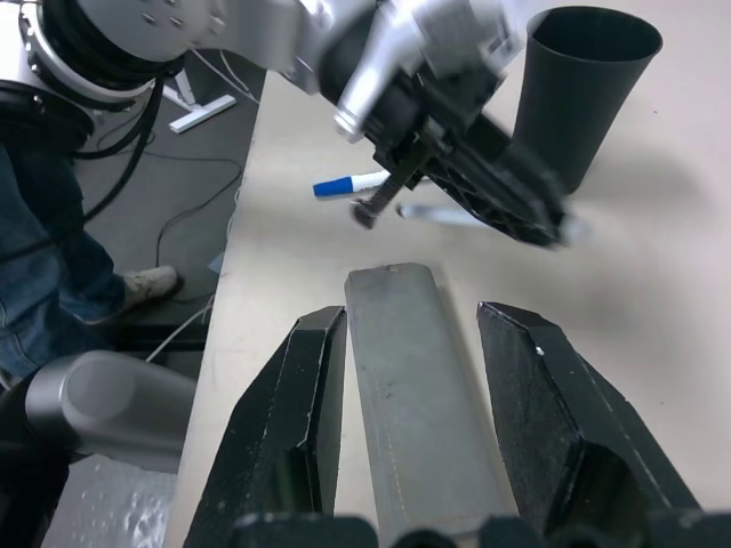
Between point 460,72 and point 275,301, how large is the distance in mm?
182

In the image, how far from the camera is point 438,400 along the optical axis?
234 millimetres

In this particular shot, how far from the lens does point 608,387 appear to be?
2.62 inches

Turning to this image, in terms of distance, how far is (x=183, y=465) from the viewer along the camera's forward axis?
0.238m

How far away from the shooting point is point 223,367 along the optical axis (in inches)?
10.70

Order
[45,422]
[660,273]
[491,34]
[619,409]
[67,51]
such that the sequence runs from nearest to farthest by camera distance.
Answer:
1. [619,409]
2. [491,34]
3. [67,51]
4. [660,273]
5. [45,422]

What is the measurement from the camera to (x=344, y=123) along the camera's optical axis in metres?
0.186

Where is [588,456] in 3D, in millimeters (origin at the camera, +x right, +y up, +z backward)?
(31, -24, -60)

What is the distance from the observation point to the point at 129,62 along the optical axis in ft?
0.744

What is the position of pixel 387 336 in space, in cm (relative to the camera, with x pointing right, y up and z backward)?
(1.6, -3.4, -25.8)

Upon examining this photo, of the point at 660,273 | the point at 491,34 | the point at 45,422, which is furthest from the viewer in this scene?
the point at 45,422

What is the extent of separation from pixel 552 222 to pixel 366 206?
0.322 ft

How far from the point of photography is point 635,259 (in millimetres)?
299

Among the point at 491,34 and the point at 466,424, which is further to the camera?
the point at 466,424

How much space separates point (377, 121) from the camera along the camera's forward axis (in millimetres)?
190

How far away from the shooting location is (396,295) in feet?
0.893

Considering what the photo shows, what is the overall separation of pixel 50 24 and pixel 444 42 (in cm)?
18.9

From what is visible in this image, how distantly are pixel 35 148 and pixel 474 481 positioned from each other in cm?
29.8

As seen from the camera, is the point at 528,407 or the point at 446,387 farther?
the point at 446,387

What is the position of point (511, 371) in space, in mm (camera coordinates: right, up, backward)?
(28, -18, -83)

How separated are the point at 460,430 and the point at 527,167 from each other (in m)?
0.130

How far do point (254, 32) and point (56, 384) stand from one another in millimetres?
323

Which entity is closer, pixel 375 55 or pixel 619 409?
pixel 619 409
